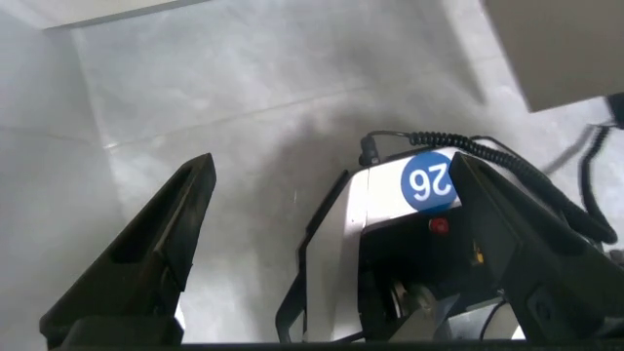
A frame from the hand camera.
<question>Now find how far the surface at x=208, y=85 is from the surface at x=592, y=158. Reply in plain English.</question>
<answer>From the surface at x=592, y=158 to the surface at x=208, y=85 it is 35.8 inches.</answer>
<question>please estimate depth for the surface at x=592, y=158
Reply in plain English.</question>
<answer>Looking through the camera, the surface at x=592, y=158 is about 29.2 inches away.</answer>
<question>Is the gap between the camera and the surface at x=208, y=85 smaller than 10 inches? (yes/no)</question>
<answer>no</answer>
